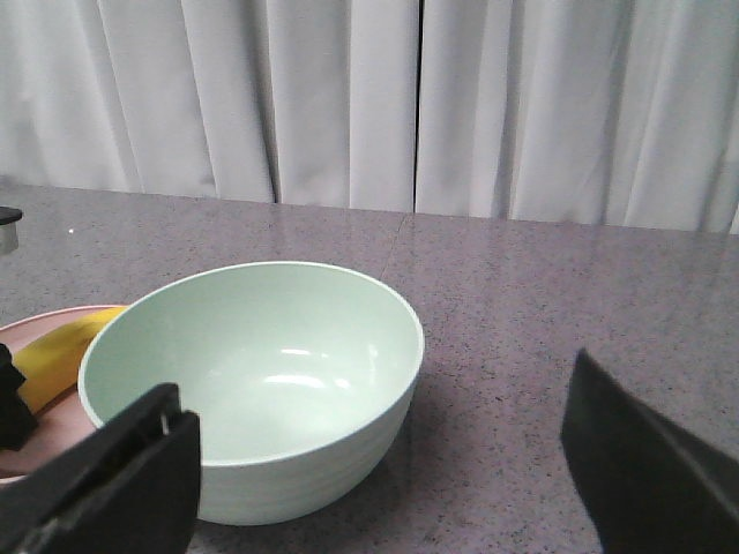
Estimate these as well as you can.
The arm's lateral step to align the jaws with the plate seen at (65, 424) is 22.0 centimetres to the left.
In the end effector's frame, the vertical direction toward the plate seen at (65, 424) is down.
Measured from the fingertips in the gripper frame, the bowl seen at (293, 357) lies 6.0 centimetres to the left, 14.8 centimetres down and 28.2 centimetres forward.
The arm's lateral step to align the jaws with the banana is 23.9 centimetres to the left.
